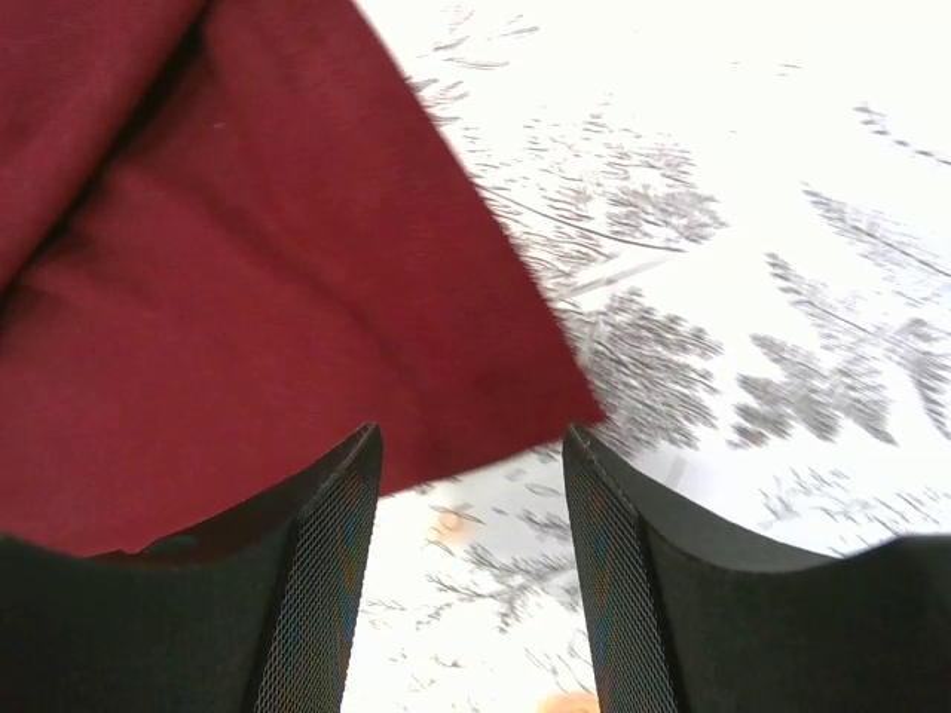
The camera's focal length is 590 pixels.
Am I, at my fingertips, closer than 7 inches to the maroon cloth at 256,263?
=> Yes.
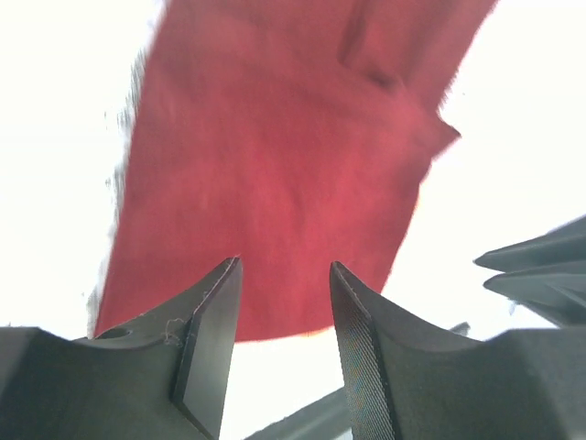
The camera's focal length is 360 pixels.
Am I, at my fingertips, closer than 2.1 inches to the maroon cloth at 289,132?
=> No.
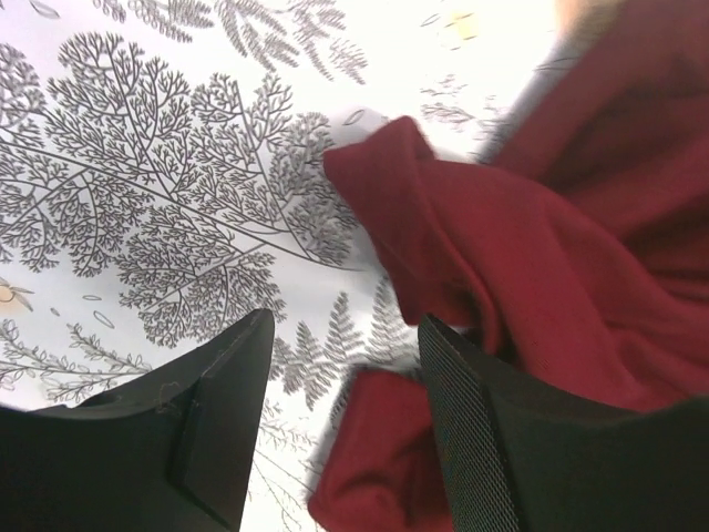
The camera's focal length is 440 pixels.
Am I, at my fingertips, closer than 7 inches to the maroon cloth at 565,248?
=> Yes.
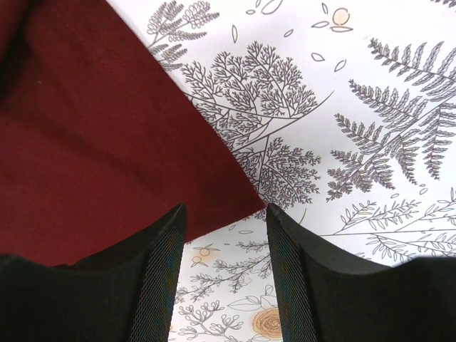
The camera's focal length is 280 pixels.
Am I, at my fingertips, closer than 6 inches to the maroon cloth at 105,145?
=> Yes.
